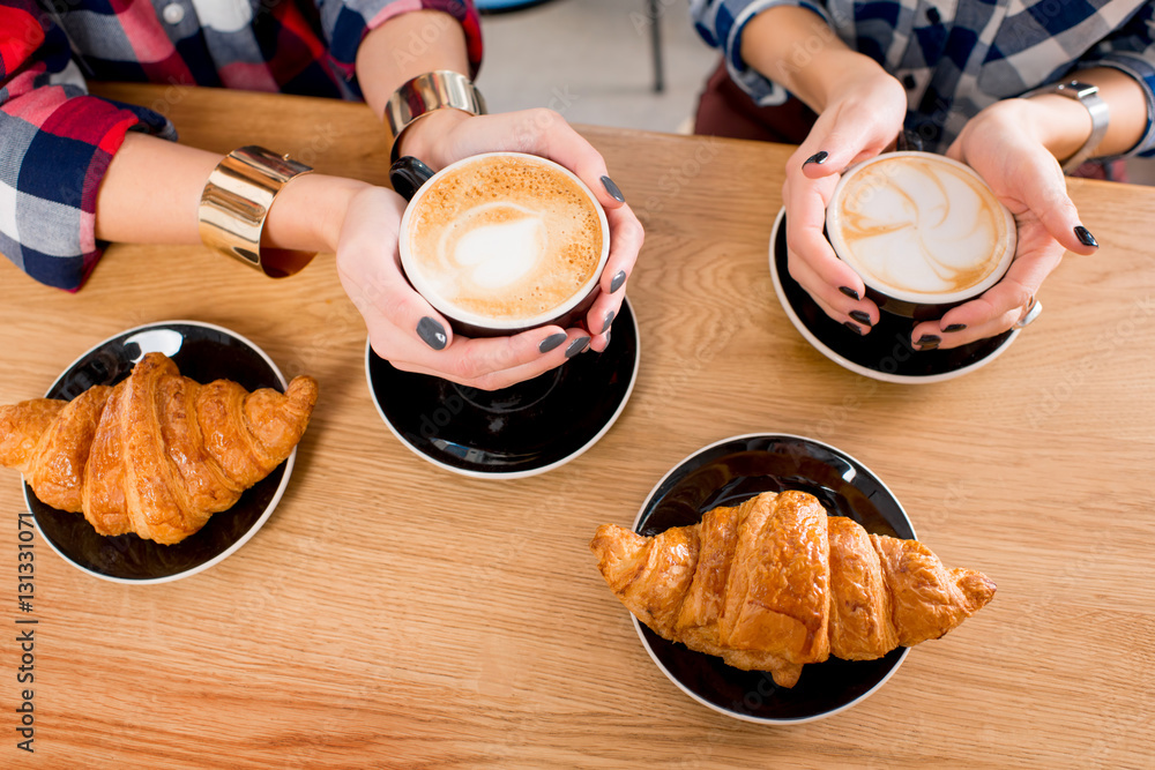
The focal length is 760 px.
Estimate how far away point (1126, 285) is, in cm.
44.6
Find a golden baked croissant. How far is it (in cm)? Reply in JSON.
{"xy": [787, 584], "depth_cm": 34.3}
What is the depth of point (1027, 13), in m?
0.470
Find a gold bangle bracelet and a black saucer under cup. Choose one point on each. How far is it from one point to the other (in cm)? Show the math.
Gold bangle bracelet: at (248, 209), depth ≈ 44.0 cm
Black saucer under cup: at (513, 411), depth ≈ 41.4 cm
Difference across the image ≈ 19.4 cm
Depth difference = 44.0 − 41.4 = 2.6 cm
Distance = √(difference across the image² + depth difference²) = √(19.4² + 2.6²) = 19.6 cm
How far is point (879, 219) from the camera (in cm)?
39.1
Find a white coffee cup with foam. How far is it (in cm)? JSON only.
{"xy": [504, 243], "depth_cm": 36.9}
